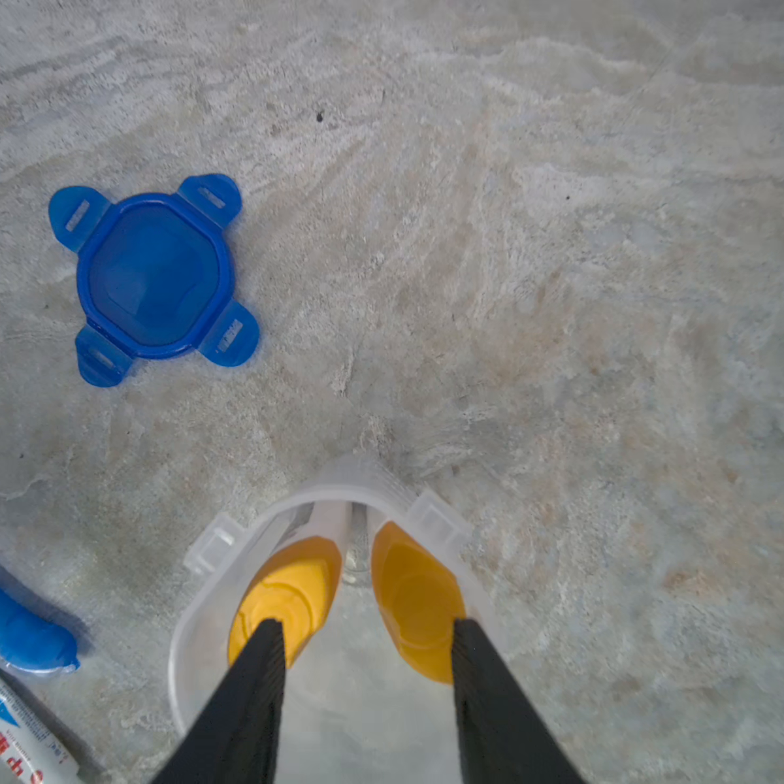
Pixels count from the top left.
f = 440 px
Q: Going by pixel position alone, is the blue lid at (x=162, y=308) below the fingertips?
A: No.
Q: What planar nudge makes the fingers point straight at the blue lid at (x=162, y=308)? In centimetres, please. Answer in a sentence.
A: For a straight-on approach to the blue lid at (x=162, y=308), shift the end effector 12.1 centimeters to the left and 1.7 centimeters up.
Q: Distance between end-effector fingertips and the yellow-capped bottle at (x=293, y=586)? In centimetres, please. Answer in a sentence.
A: The distance separating the yellow-capped bottle at (x=293, y=586) from the fingertips is 3.8 centimeters.
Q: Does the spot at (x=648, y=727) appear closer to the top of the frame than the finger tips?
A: No.
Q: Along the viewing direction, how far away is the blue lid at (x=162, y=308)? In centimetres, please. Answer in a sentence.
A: Along the camera's viewing axis, the blue lid at (x=162, y=308) is 24.5 centimeters out.
